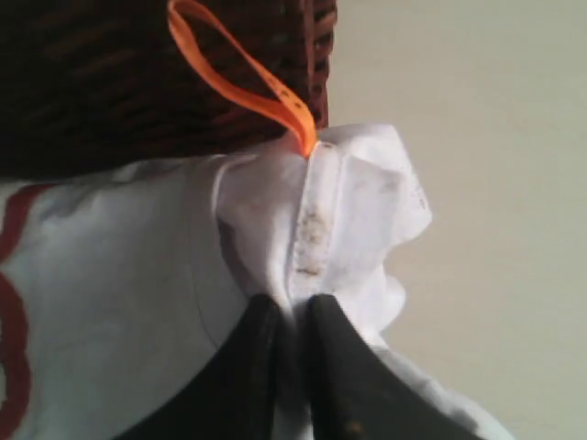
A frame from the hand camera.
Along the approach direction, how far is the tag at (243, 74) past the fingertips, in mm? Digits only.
82
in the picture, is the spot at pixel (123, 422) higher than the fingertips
no
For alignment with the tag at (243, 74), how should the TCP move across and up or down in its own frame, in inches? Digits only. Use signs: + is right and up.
(-0.7, 2.2)
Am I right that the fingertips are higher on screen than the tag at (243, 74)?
no
